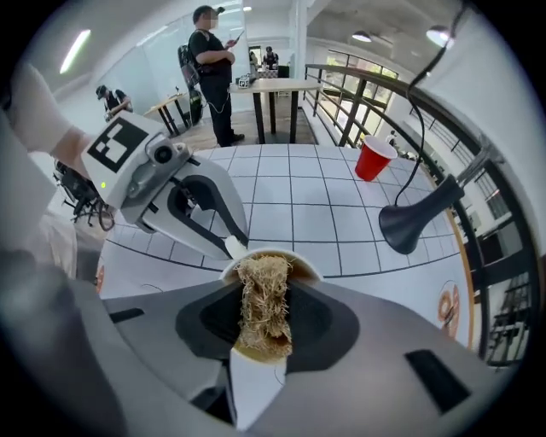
> The surface at 299,196 nearer to the lens than the surface at 323,101?
1) Yes
2) No
1)
> Range to the surface at 198,128?
1) 17.3in
2) 48.4in
3) 29.0in
4) 81.0in
4)
> depth of the surface at 172,175
1) 4.5in
2) 7.4in
1)
> What distance is the surface at 286,131 from the camera at?
1) 556.6in
2) 70.6in
3) 279.7in
4) 140.5in
2)
> How far is the surface at 299,250 from me, looking through this camera?
1) 1.3in
2) 4.1in
3) 7.2in
4) 2.3in
3)
> distance the surface at 391,196 and the surface at 172,175
1) 22.9in
2) 14.9in
2)
